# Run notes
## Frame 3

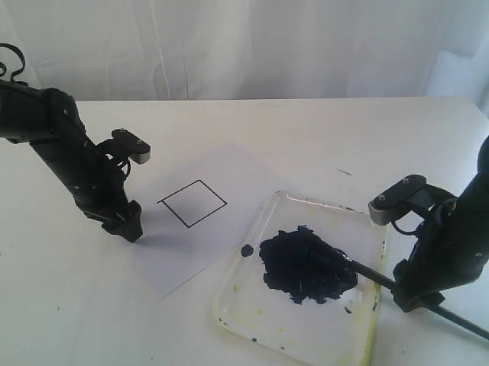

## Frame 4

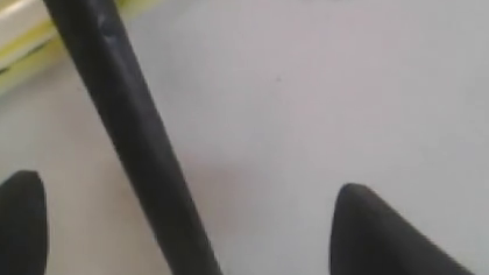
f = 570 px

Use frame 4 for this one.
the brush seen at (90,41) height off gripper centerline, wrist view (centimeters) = up 4.7
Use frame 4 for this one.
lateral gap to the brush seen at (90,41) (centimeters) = left 1.7
